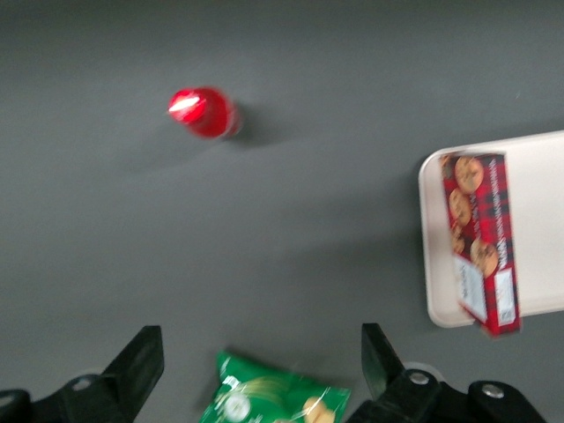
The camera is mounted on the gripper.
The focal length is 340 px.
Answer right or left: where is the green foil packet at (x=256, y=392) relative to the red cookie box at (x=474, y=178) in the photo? left
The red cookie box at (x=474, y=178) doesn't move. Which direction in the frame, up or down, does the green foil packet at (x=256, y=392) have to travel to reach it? up
